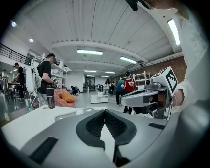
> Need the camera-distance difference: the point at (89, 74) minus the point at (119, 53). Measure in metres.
2.6m
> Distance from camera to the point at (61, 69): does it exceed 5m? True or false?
false
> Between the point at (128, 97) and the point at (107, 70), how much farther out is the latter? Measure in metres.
5.2m
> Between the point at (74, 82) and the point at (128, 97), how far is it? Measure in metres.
6.3m
